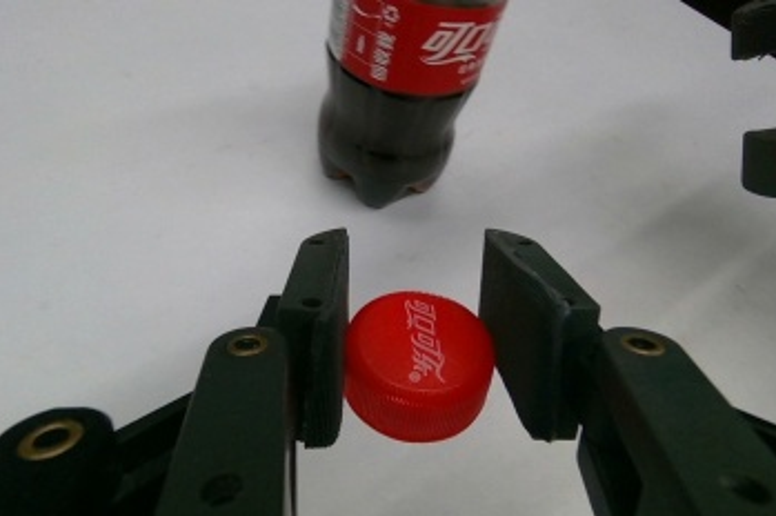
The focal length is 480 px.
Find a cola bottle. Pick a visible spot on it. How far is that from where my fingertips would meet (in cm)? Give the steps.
Where the fingertips would meet: pixel (423, 299), depth ≈ 11.4 cm
Cola bottle: pixel (408, 45), depth ≈ 15.7 cm
Forward = object depth − fingertip depth = 15.7 − 11.4 = 4.3 cm
Right of the fingertips ≈ -0.1 cm
Down from the fingertips ≈ -8.0 cm
Distance = √(forward² + right² + down²) = √(4.3² + (-0.1)² + (-8.0)²) = 9.1 cm
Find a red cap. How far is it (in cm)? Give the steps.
Pixel: (419, 350)
Edges: (420, 292), (420, 441)
Span in the image = 441 − 292 = 149 px
Physical span ≈ 3.0 cm
Depth = focal length × physical span ÷ span in the image = 480 × 3.0 ÷ 149 = 9.7 cm
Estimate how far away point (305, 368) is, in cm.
8.1
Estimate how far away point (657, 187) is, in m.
0.28
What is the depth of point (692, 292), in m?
0.24
